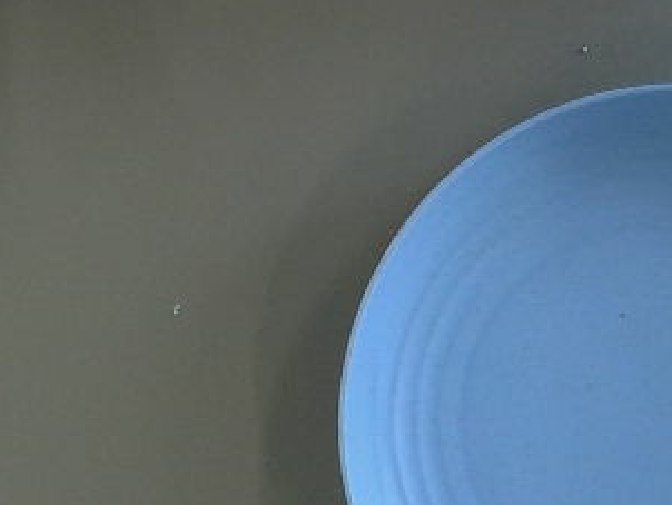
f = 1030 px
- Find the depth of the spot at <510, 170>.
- Around 0.360 m.
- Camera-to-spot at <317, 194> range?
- It's 0.372 m away.
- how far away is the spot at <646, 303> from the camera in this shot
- Looks like 0.375 m.
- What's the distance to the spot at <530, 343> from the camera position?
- The spot at <530, 343> sits about 0.370 m away.
